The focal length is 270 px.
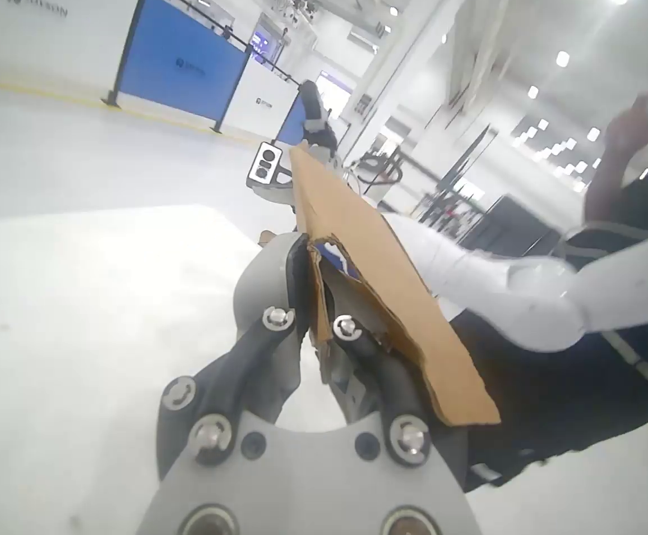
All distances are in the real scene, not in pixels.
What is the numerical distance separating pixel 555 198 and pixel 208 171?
20.242 ft

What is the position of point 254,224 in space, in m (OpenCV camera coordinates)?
(-0.619, -0.386, 2.355)

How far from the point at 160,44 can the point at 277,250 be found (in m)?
3.548

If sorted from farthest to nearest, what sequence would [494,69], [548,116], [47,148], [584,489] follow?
[494,69] → [548,116] → [584,489] → [47,148]

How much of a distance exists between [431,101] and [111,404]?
8.015m

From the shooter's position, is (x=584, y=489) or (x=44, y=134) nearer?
(x=44, y=134)

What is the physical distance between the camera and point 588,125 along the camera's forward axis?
15.712 feet

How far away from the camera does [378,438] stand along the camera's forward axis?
6.3 cm

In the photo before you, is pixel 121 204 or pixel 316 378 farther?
pixel 121 204

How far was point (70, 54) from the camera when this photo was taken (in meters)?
1.957

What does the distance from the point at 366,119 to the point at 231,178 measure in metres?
3.982

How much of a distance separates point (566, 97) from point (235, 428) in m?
7.468

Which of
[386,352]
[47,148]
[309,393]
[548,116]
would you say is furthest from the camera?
[548,116]

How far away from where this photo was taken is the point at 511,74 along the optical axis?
562.6cm

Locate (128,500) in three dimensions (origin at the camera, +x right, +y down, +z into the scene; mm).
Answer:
(-170, 204, 214)

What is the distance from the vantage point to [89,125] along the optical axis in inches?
78.00

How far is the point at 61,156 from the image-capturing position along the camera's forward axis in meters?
1.544

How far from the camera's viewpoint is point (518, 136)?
5.585 m

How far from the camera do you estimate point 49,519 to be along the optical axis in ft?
0.572

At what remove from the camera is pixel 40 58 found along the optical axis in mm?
1816

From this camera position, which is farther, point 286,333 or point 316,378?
point 316,378

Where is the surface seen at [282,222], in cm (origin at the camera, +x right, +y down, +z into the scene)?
(-42.5, -45.5, 271.7)

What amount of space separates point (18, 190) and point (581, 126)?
775.0 centimetres
